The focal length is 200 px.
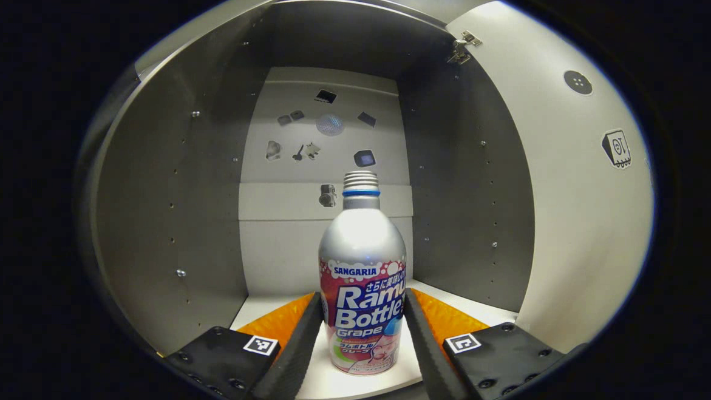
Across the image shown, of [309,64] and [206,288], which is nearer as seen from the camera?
[206,288]

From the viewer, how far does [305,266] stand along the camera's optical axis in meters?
0.34

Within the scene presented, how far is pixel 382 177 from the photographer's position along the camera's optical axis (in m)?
0.41

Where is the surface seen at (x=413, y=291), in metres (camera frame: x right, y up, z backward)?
(0.043, -0.078, -0.127)

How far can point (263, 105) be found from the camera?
1.162 ft

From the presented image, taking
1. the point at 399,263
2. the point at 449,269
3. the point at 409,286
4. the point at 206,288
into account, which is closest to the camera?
the point at 399,263

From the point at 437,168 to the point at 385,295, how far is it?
0.972 feet

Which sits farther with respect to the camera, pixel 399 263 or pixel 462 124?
pixel 462 124

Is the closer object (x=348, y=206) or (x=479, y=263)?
(x=348, y=206)

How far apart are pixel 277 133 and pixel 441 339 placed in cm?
42.8

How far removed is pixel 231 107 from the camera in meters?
0.22

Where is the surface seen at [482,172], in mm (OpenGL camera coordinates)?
(179, 47, -231)

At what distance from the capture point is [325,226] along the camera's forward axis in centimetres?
35.4

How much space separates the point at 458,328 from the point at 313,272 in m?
0.31

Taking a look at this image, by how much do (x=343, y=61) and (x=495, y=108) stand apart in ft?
1.29

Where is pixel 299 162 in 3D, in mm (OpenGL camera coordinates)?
(-110, 83, -365)

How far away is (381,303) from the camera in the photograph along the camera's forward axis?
0.10 meters

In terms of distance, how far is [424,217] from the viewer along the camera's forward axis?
0.36 metres

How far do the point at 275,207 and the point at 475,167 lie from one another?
13.38 inches

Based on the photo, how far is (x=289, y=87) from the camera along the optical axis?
37.6 cm

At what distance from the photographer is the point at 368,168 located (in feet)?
1.32

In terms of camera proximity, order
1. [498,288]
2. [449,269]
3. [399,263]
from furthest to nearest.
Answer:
[449,269] → [498,288] → [399,263]

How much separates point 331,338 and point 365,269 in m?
0.07
